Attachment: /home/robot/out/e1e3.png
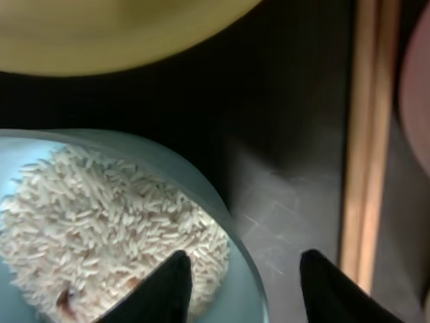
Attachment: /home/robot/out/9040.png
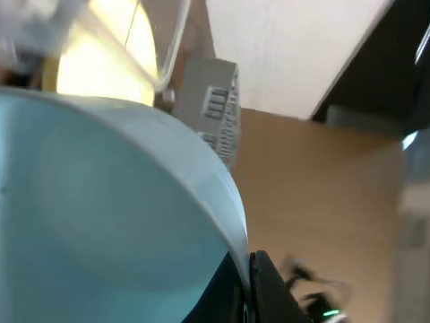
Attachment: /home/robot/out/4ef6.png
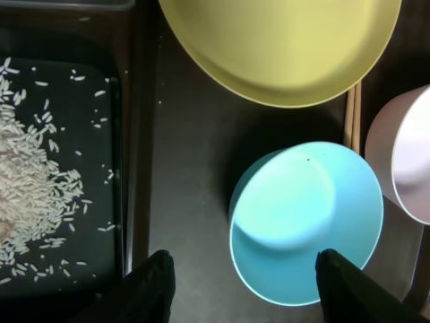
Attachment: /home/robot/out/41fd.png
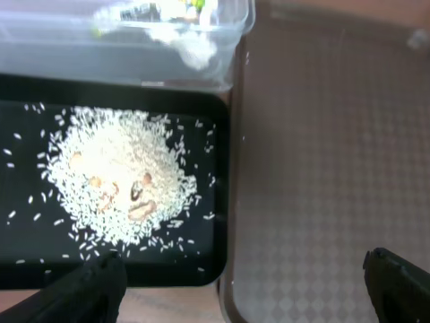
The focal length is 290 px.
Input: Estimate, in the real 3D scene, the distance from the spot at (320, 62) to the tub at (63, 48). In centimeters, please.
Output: 29.7 cm.
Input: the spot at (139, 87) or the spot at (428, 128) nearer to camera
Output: The spot at (139, 87).
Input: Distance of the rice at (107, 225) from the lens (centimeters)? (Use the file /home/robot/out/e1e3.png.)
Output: 11.5 cm.
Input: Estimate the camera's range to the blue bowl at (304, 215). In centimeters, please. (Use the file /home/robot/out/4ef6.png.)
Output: 24.5 cm.
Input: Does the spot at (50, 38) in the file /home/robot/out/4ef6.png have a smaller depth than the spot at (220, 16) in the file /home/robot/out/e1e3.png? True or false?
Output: False.
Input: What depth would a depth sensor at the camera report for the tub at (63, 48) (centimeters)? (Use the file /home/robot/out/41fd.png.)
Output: 28.2 cm.
